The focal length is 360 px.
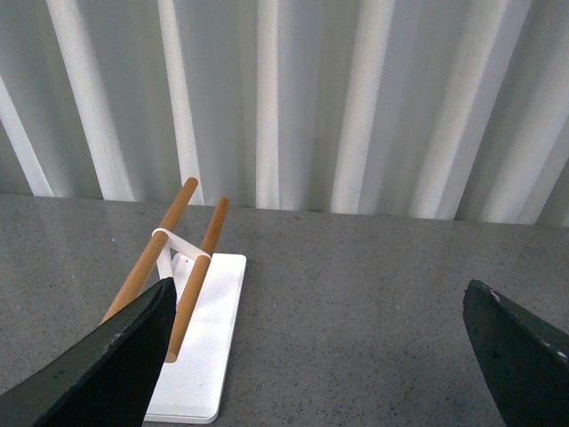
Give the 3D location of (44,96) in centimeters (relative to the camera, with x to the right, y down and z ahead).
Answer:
(-41.4, -21.1, 60.8)

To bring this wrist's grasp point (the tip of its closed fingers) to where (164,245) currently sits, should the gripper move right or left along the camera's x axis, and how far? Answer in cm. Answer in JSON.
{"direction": "left", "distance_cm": 12.8}

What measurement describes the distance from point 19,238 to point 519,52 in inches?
33.52

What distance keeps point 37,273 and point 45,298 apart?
0.07 meters

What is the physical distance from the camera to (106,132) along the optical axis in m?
0.60

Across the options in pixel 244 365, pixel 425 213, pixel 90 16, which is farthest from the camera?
pixel 425 213

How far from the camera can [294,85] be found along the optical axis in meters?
0.56

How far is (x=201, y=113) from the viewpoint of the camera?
58.3 centimetres

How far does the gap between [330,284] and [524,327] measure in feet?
1.44

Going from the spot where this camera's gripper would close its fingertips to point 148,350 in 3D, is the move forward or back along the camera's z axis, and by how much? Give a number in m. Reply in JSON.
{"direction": "back", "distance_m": 0.018}

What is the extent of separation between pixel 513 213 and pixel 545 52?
0.28 m

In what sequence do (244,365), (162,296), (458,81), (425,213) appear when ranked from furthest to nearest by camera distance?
1. (425,213)
2. (458,81)
3. (244,365)
4. (162,296)

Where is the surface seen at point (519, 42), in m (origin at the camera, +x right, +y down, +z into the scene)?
(0.358, -0.268, 0.535)

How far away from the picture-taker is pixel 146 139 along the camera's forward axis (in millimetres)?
653

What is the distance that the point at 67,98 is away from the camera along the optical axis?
2.008 ft

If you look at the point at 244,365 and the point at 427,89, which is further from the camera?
the point at 427,89

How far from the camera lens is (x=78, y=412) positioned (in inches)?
2.39

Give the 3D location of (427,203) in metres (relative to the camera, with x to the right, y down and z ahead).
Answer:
(0.273, -0.029, 0.676)

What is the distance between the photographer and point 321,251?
1.911 feet

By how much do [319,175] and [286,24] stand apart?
0.27 metres

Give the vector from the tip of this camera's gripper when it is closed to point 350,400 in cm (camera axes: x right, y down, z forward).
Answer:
(5.9, 16.4, 25.8)

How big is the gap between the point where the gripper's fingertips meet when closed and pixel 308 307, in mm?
380

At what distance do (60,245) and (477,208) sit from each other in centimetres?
75.8

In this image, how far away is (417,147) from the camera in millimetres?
633

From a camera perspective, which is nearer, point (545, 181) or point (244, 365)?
point (244, 365)

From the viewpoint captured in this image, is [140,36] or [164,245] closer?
[164,245]

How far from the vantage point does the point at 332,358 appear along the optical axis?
15.84 inches
